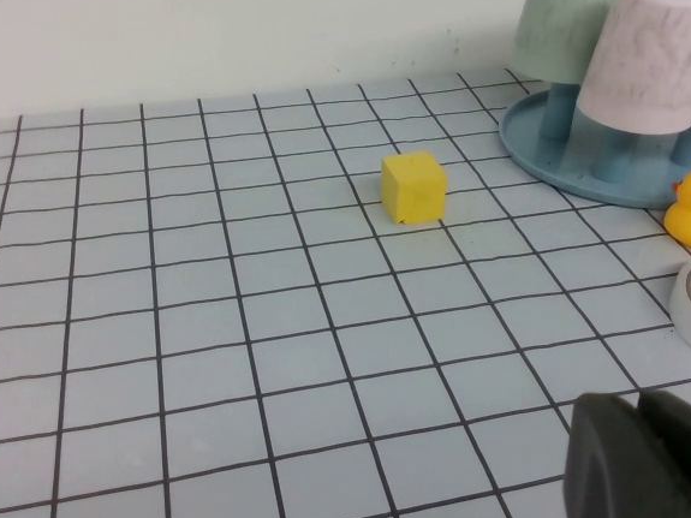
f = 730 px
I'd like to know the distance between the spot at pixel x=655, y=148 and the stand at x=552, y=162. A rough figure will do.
That's roughly 90 mm.
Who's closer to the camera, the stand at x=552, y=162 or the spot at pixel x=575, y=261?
Should be the spot at pixel x=575, y=261.
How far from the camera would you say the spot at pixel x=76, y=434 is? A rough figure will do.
Depth: 353 mm.
